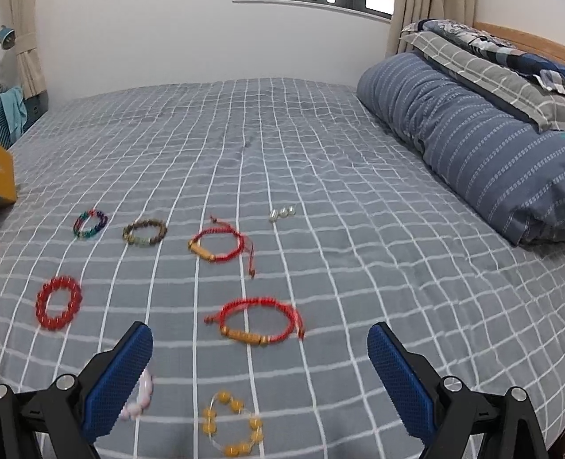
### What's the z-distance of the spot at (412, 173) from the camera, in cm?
57.8cm

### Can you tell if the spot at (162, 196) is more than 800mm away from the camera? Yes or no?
No

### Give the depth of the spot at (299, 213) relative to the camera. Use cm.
39.7cm

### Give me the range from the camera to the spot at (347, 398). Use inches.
7.7in

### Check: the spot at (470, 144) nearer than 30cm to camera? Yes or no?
No

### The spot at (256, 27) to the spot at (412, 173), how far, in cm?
87.9cm

